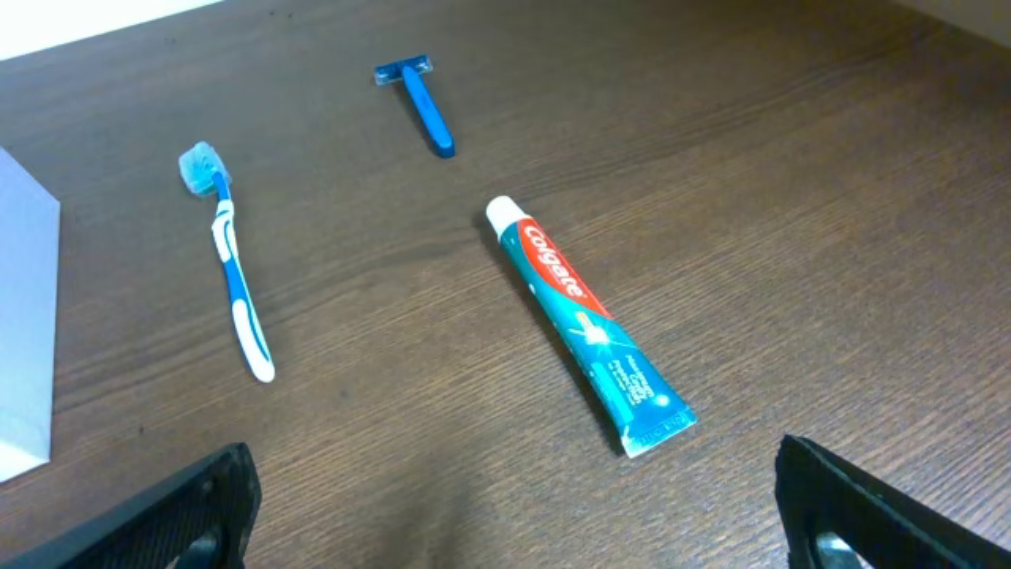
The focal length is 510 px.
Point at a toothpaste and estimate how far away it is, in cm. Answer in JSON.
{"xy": [651, 413], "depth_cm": 20.4}
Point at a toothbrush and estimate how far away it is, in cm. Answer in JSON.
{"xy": [201, 166], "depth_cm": 31.5}
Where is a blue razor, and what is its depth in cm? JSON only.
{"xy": [405, 70], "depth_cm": 36.3}
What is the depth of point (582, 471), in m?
0.20
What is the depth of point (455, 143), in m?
0.34
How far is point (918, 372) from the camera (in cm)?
21.9
